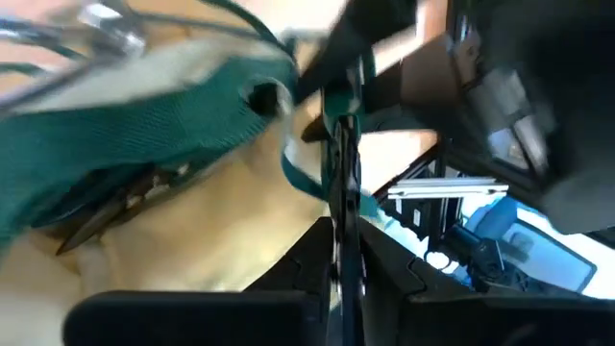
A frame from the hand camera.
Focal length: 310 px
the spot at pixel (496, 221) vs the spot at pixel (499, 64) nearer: the spot at pixel (499, 64)
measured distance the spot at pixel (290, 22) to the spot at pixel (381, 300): 8.6 inches
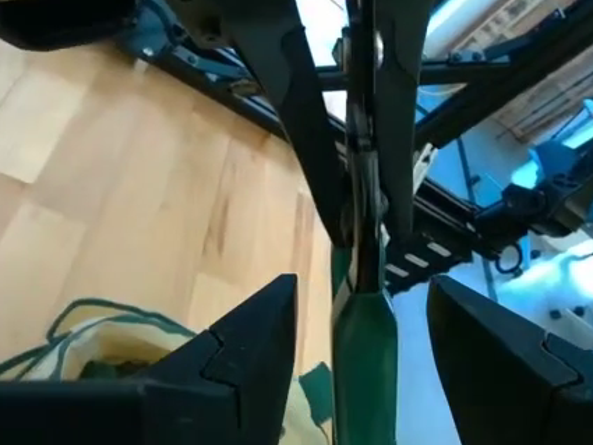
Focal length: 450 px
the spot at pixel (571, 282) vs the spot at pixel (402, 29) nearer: the spot at pixel (402, 29)
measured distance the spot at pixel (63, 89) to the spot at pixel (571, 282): 135.0 inches
